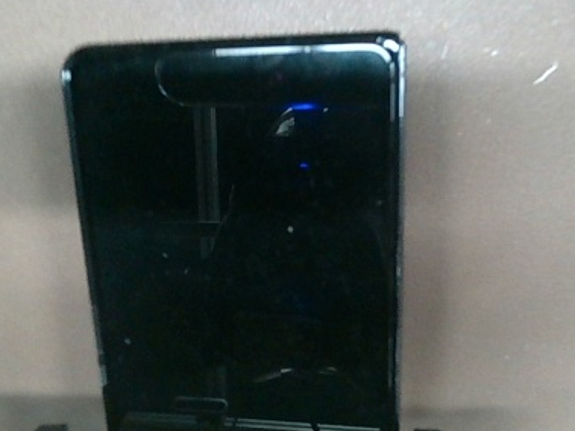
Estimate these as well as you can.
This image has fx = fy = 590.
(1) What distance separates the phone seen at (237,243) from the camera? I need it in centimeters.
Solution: around 12.5 centimeters
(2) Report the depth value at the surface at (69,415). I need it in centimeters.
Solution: around 15.9 centimeters
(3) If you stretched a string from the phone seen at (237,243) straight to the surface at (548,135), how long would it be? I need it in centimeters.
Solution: around 7.5 centimeters
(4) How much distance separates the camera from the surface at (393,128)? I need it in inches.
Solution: around 4.7 inches
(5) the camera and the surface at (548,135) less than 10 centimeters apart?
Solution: no
